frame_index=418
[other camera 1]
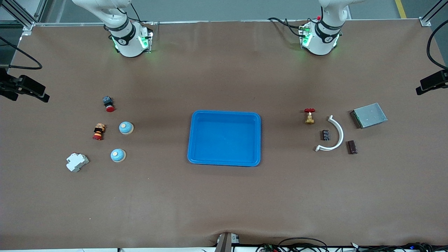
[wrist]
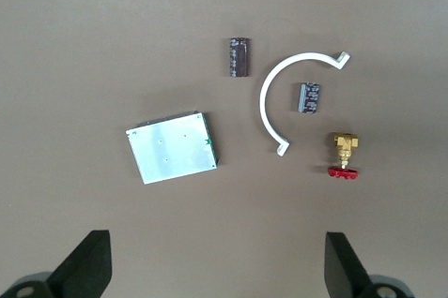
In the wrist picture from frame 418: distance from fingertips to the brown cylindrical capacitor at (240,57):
442 mm.
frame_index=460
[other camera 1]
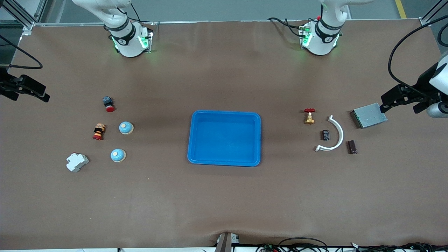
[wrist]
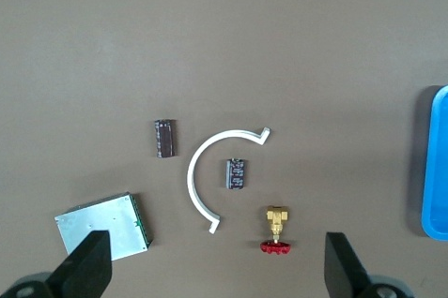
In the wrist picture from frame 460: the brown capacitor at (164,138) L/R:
Left.
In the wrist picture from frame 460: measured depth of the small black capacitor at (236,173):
603 mm.
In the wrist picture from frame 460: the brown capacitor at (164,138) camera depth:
599 mm.
